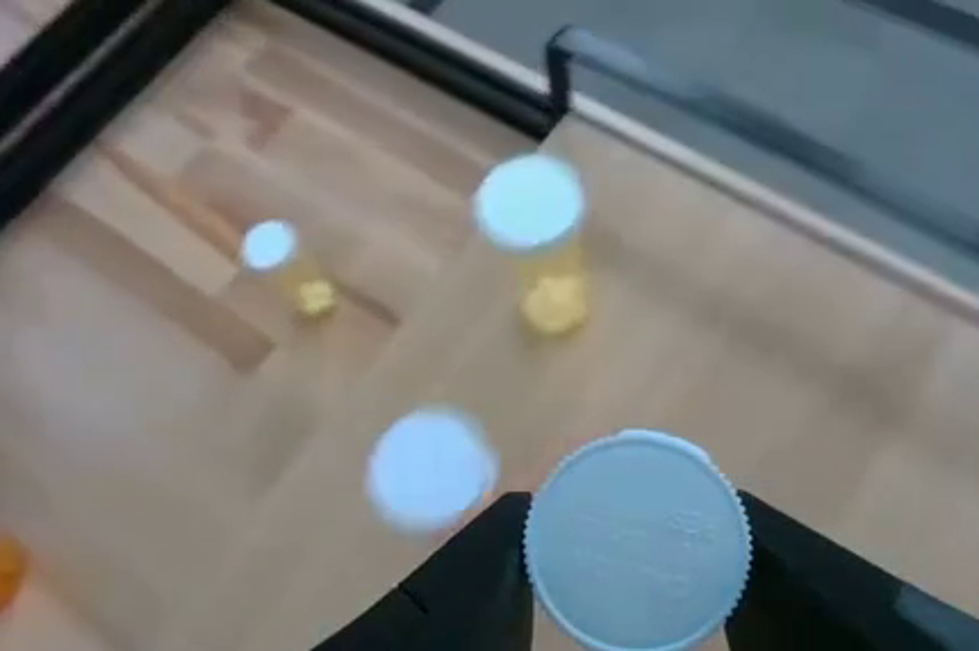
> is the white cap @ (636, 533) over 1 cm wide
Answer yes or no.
Yes
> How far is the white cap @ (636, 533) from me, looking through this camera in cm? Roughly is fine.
9 cm
